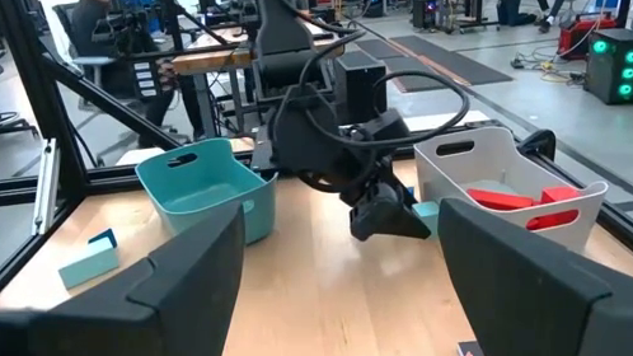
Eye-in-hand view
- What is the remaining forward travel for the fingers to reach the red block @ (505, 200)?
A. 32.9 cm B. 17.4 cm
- A. 32.9 cm
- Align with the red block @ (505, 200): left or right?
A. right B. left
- A. right
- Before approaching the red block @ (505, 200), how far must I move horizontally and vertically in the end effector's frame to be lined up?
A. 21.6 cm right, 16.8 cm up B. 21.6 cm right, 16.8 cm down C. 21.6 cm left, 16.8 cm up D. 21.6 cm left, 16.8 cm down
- B. 21.6 cm right, 16.8 cm down
